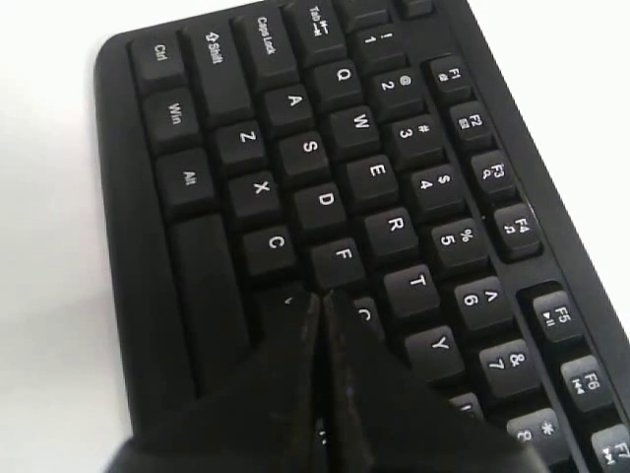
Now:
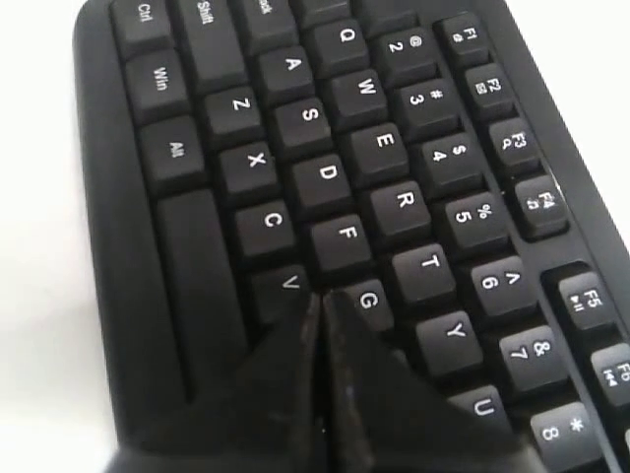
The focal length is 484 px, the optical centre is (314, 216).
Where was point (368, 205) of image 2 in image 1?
[362, 229]
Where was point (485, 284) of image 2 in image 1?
[467, 301]
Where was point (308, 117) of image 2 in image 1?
[308, 149]
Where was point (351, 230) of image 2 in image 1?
[347, 251]
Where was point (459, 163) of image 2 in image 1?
[443, 191]
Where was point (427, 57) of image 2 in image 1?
[416, 95]
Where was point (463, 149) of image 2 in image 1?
[447, 178]
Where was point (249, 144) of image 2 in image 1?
[255, 173]
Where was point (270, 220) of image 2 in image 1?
[273, 242]
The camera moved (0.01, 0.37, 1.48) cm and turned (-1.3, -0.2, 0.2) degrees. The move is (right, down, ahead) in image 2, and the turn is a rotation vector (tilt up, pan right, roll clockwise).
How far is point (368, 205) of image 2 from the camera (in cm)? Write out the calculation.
Same point in image 1: (362, 229)
Lens distortion: small
Corrected for the turn = (362, 229) rotated by (1.3, 0.2, -0.2) degrees = (364, 218)
Disparity in y = 218 - 205 = 13 px
Pixels from centre = 218 - 216 = 2 px
Depth = (focal length * move down - pixels from centre * move ahead) / disparity = (484 * 0.37 - 2 * 1.48) / 13 = (179.08 - 2.96) / 13 = 176.12 / 13 = 13.5 cm
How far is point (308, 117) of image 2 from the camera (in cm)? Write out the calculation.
Same point in image 1: (308, 149)
Lens distortion: small
Corrected for the turn = (308, 149) rotated by (1.3, 0.2, -0.2) degrees = (309, 138)
Disparity in y = 138 - 117 = 21 px
Pixels from centre = 138 - 216 = -78 px
Depth = (focal length * move down - pixels from centre * move ahead) / disparity = (484 * 0.37 - (-78) * 1.48) / 21 = (179.08 - (-115.44)) / 21 = 294.52 / 21 = 14.0 cm
